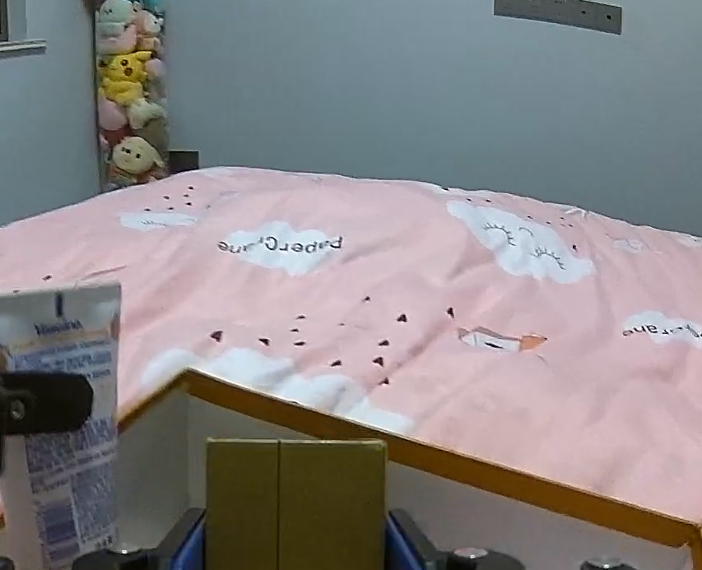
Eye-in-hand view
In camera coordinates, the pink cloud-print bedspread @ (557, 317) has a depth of 28.0 inches.
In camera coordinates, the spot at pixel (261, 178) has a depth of 49.9 inches.
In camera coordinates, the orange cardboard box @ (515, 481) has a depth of 11.2 inches.
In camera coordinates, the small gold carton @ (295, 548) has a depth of 4.8 inches.
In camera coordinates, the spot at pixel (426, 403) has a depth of 18.6 inches.
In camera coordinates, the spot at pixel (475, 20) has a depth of 75.2 inches.
